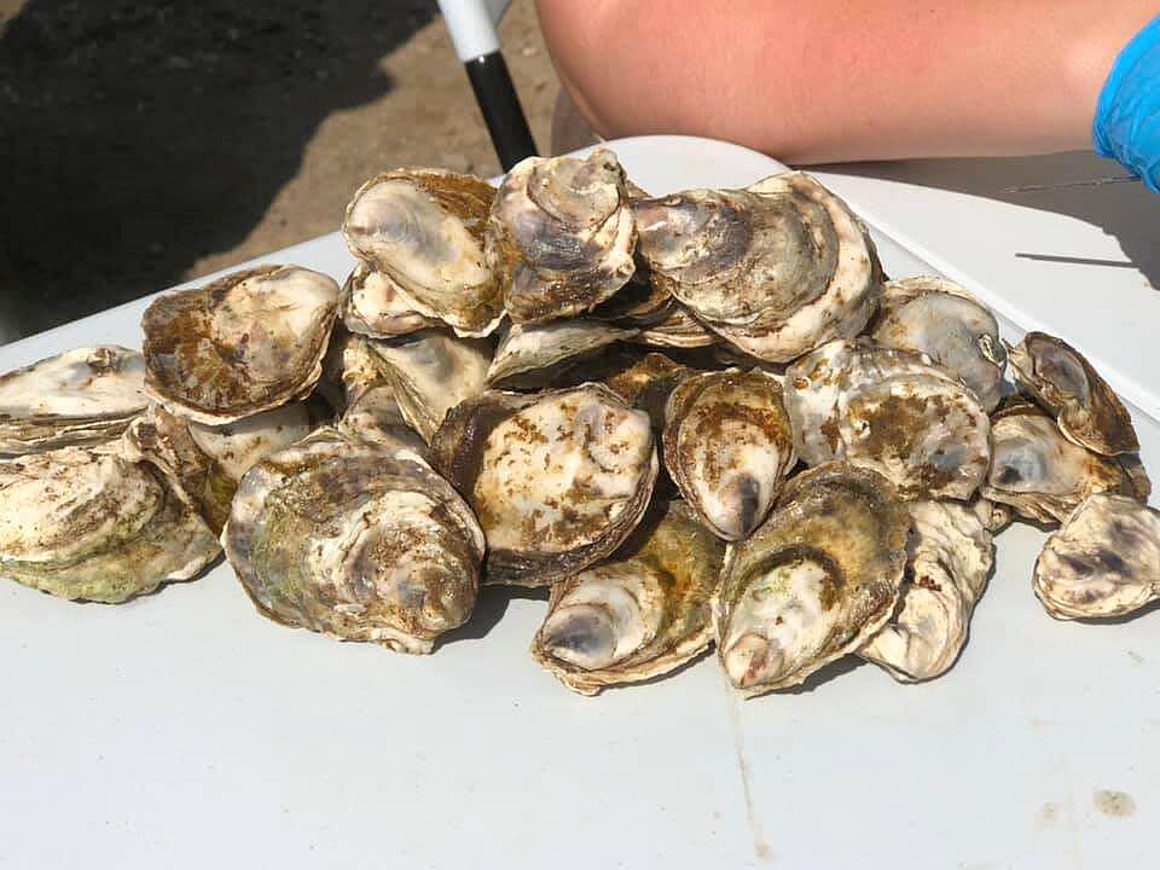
sensor-to-oyster at (x=355, y=543) distance: 56cm
nearer the camera, point (x=749, y=80) or point (x=552, y=476): point (x=552, y=476)
sensor-to-point (x=1159, y=279) distance: 69cm
point (x=881, y=720) distance to camera: 56cm
point (x=552, y=476) / the oyster at (x=355, y=543) distance: 7cm
